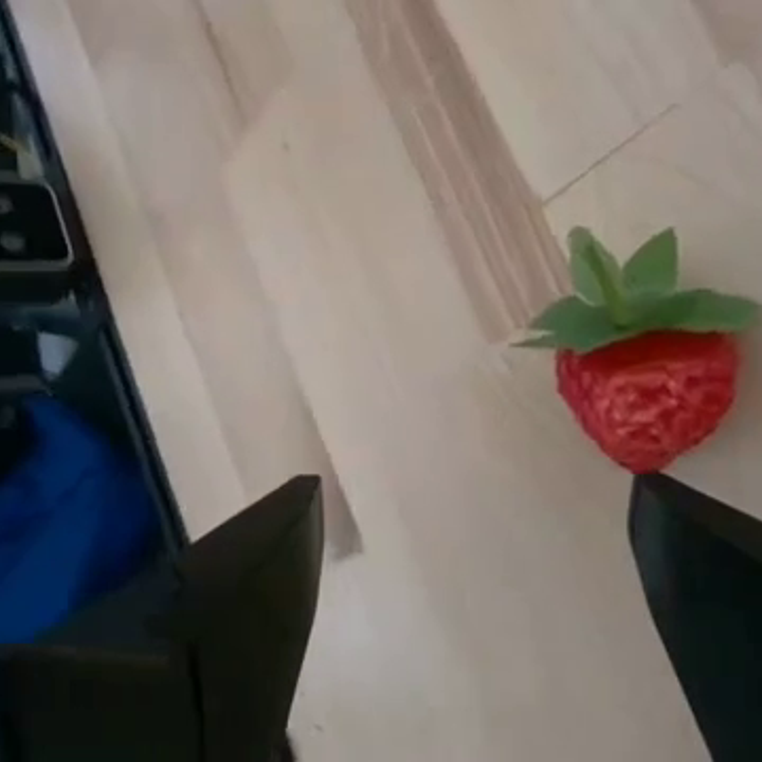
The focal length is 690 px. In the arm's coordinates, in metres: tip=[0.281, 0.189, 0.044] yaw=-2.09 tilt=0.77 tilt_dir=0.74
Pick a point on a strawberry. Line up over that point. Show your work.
Strawberry: at (644, 386)
Spot straight below the gripper: (613, 448)
Gap right in the picture: about 0.018 m
Gap up in the picture: about 0.017 m
Picture right, in the arm's axes = (cos(yaw), sin(yaw)) = (cos(-2.09), sin(-2.09)) = (-0.496, -0.868)
Picture up, in the arm's axes = (-sin(yaw), cos(yaw)) = (0.868, -0.496)
Move = gap right * picture right + gap up * picture up = 0.018 * (-0.496, -0.868) + 0.017 * (0.868, -0.496) = (0.006, -0.024) m
Goal = tip + move = (0.281, 0.189) + (0.006, -0.024) = (0.287, 0.165) m
Length of the move = sqrt(0.006^2 + (-0.024)^2) = 0.025 m
Lined up before the move (within 0.02 m)? 0.025 >= 0.02, so no
